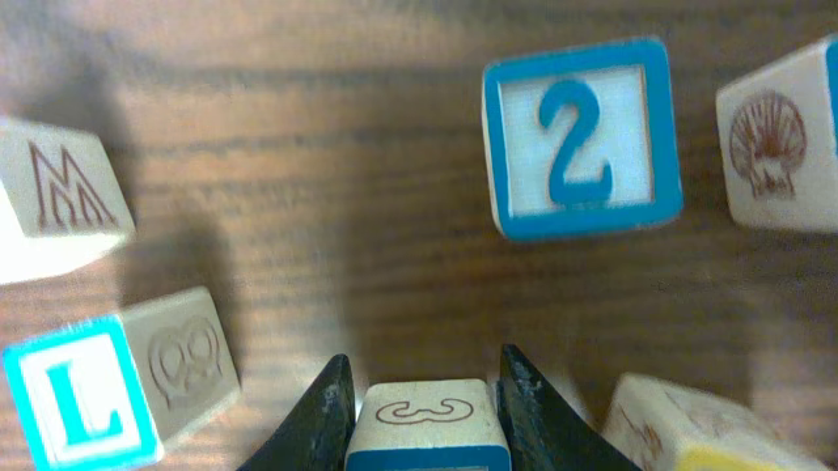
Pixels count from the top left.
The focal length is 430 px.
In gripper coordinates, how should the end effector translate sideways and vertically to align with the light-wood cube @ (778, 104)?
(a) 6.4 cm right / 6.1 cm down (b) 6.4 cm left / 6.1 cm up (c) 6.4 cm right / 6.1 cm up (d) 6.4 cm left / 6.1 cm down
(c)
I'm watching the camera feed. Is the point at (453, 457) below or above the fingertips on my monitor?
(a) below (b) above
(a)
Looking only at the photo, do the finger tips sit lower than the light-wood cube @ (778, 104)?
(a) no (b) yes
(b)
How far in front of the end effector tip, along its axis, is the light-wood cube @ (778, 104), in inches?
0.2 in
